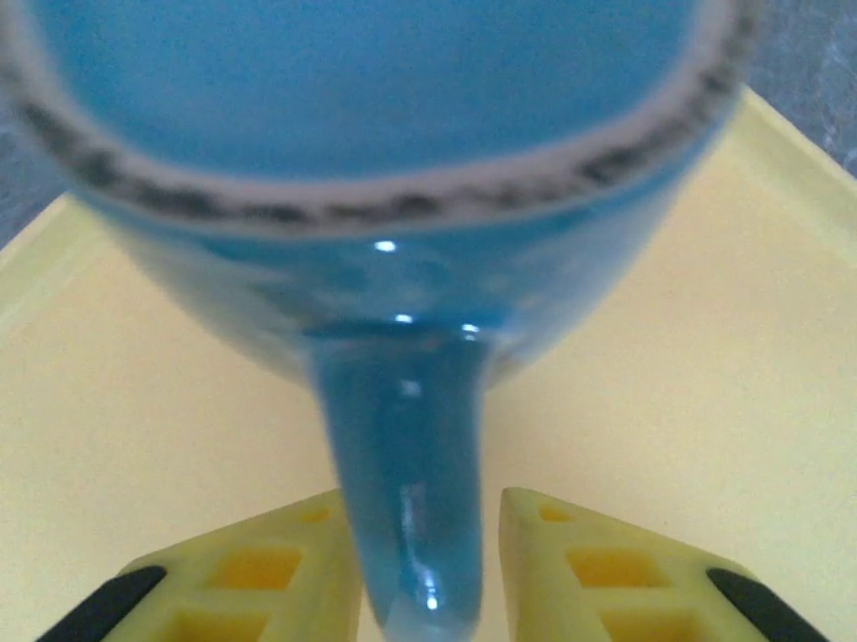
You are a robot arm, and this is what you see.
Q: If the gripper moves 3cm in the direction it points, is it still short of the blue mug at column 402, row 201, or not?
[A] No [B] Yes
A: B
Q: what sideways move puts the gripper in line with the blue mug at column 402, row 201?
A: Left: 0.8cm
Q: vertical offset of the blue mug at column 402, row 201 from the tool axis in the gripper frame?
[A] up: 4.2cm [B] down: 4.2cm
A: A
